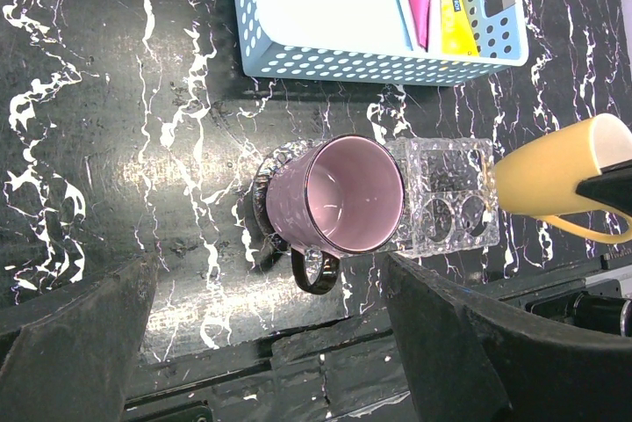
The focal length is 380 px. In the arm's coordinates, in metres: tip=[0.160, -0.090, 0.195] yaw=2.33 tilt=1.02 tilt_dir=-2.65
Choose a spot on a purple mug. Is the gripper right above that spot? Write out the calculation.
Purple mug: at (336, 191)
Spot straight below the gripper: (183, 254)
Error right in the picture ≈ 0.143 m
Error up in the picture ≈ 0.062 m
Picture right, in the arm's axes = (cos(yaw), sin(yaw)) = (cos(2.33), sin(2.33)) = (-0.688, 0.725)
Picture up, in the arm's axes = (-sin(yaw), cos(yaw)) = (-0.725, -0.688)
Move = error right * picture right + error up * picture up = 0.143 * (-0.688, 0.725) + 0.062 * (-0.725, -0.688) = (-0.143, 0.061) m
Goal = tip + move = (0.160, -0.090) + (-0.143, 0.061) = (0.017, -0.029) m
Distance to move = sqrt((-0.143)^2 + 0.061^2) = 0.155 m
Lined up (within 0.02 m)? 0.155 >= 0.02, so no
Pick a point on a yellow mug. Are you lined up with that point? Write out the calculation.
Yellow mug: at (540, 171)
Spot straight below the gripper: (183, 254)
Error right in the picture ≈ 0.300 m
Error up in the picture ≈ 0.076 m
Picture right, in the arm's axes = (cos(yaw), sin(yaw)) = (cos(2.33), sin(2.33)) = (-0.688, 0.725)
Picture up, in the arm's axes = (-sin(yaw), cos(yaw)) = (-0.725, -0.688)
Move = error right * picture right + error up * picture up = 0.300 * (-0.688, 0.725) + 0.076 * (-0.725, -0.688) = (-0.261, 0.165) m
Goal = tip + move = (0.160, -0.090) + (-0.261, 0.165) = (-0.101, 0.075) m
Distance to move = sqrt((-0.261)^2 + 0.165^2) = 0.309 m
Lined up (within 0.02 m)? 0.309 >= 0.02, so no
